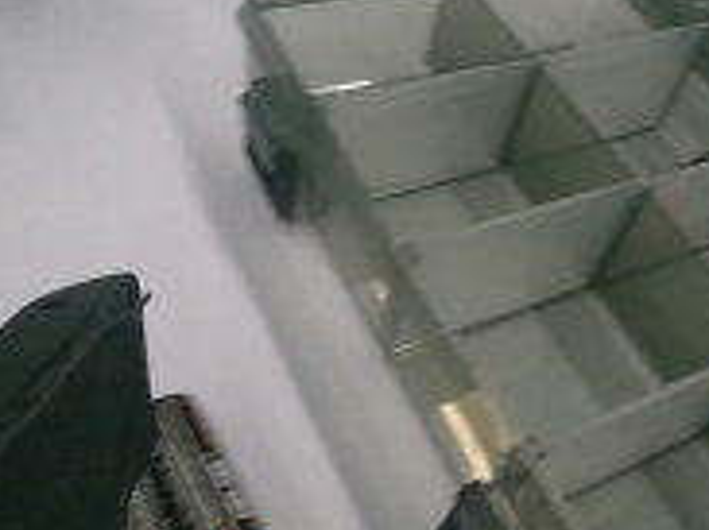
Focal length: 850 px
- Is the surface at column 408, row 524 less than 4in from the camera? Reply YES or NO.
- NO
- Checking: how far is the surface at column 571, row 71 from my camera right now? Roughly is fine.
- roughly 9in
- Could you check if the surface at column 218, row 373 is closer to the camera than 10in? Reply YES or NO.
- YES
- Say the depth of the surface at column 191, row 172. Roughly is fine.
- roughly 9in
- Work out how far the surface at column 242, row 191 is from the camera's viewpoint. Roughly is fine.
- roughly 9in
- Which lies at a shorter distance from the camera: the surface at column 567, row 369 or the surface at column 633, row 9?
- the surface at column 567, row 369
- How far would I have to move to get from the surface at column 567, row 369 to the surface at column 191, row 172 in a straight line? Roughly is fine.
- roughly 5in
